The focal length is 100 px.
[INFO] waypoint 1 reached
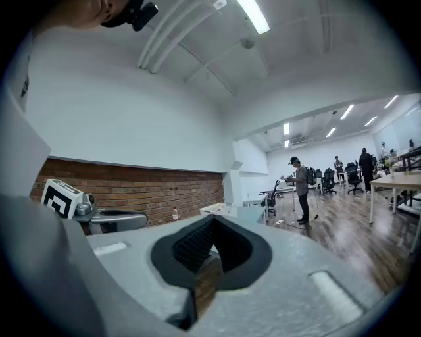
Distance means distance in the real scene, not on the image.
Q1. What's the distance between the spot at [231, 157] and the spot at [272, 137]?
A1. 3.39m

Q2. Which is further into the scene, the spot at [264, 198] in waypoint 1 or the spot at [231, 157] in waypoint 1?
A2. the spot at [264, 198] in waypoint 1

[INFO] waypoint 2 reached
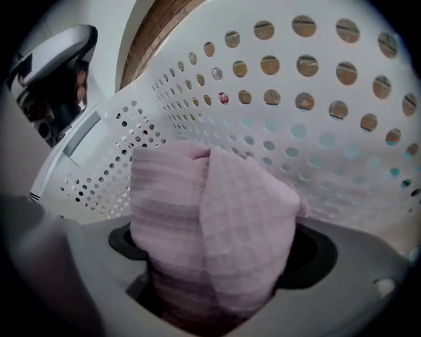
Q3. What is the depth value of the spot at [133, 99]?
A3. 0.11m

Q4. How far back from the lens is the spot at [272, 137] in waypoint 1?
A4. 4.10m

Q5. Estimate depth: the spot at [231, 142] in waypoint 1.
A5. 1.99m

